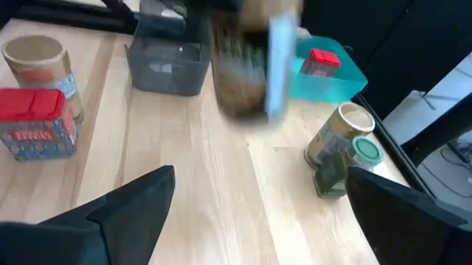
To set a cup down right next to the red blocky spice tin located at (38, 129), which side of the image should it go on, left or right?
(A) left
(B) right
A
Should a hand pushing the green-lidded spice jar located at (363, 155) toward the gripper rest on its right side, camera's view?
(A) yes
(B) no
A
